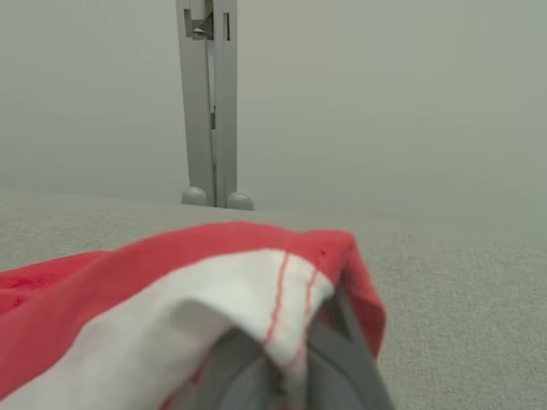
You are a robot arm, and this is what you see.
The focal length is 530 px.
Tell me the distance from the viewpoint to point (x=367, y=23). 68.9 cm
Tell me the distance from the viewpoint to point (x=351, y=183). 78.9 cm
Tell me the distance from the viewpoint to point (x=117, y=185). 83.3 cm
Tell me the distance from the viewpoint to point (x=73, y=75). 76.4 cm
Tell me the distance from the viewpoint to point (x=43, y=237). 44.7 cm
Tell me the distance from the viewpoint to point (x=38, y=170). 83.6 cm
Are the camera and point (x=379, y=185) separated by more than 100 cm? no
